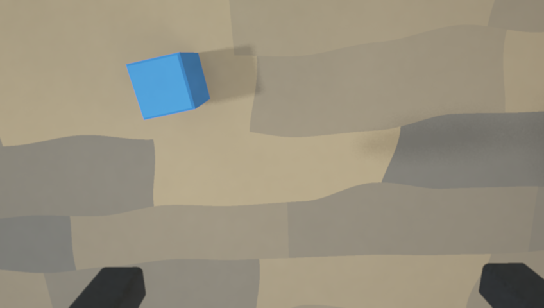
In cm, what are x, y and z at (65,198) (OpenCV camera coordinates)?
(-15.6, 3.4, 24.8)

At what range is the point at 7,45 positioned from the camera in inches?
8.51

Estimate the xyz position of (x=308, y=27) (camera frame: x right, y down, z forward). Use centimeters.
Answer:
(2.3, -8.1, 21.1)

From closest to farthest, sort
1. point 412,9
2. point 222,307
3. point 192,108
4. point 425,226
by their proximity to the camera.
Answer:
1. point 192,108
2. point 412,9
3. point 425,226
4. point 222,307

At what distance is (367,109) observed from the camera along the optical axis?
22.6cm

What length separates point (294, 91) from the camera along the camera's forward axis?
0.22 metres

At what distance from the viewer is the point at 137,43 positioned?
8.45 inches

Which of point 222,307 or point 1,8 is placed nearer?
point 1,8

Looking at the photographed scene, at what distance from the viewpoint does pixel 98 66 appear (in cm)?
21.9

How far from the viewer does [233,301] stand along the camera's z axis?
273 mm

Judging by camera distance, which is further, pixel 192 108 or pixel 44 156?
pixel 44 156

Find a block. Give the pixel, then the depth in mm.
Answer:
(169, 84), 177 mm

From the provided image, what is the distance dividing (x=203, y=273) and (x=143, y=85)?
6.31 inches

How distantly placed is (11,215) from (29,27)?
0.14 meters

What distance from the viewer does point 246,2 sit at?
20.7cm

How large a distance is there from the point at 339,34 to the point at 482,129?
0.12 metres

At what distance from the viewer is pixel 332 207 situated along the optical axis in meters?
0.25

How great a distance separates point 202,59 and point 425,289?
248 mm
